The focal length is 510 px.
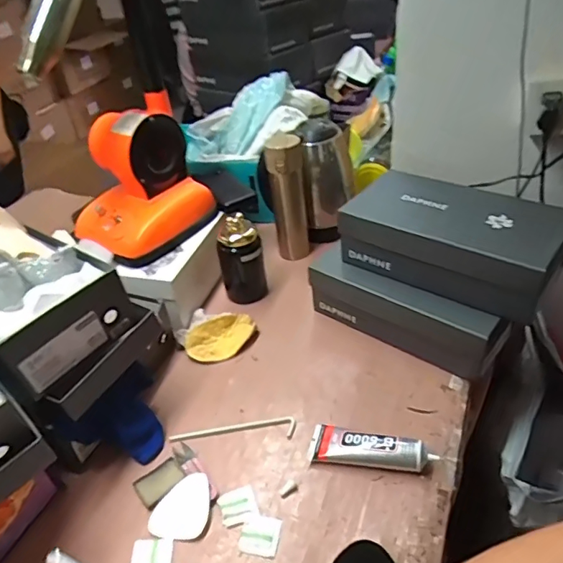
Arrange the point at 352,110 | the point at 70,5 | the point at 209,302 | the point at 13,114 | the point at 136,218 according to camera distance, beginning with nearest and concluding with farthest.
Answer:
1. the point at 70,5
2. the point at 136,218
3. the point at 209,302
4. the point at 352,110
5. the point at 13,114

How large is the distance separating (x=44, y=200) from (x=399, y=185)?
97.2 centimetres

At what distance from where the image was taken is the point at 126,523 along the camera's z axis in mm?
614

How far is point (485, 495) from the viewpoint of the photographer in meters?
0.76

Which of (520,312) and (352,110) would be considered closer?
(520,312)

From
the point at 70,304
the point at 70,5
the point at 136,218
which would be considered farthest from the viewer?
the point at 136,218

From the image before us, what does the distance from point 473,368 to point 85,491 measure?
54.5 centimetres

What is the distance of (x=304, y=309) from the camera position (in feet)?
2.92

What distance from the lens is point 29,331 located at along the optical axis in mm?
566

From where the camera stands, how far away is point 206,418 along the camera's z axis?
28.53 inches

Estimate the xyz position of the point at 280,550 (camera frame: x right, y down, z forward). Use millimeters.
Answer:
(-1, 302, 568)

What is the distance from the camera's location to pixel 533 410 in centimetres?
76.1

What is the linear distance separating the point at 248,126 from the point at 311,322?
1.450ft

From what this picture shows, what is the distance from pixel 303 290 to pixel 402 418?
0.32m

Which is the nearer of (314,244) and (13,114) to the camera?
(314,244)

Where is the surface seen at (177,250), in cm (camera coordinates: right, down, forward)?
(-17.7, -5.3, 86.1)

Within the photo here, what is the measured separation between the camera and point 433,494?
595 millimetres

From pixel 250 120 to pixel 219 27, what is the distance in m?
0.31

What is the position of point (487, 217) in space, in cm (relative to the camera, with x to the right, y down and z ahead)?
(28.8, -9.0, 70.7)

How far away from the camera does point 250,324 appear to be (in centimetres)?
85.3

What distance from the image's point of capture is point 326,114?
1.18m

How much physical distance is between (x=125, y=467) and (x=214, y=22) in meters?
1.01

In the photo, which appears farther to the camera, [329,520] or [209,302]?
[209,302]
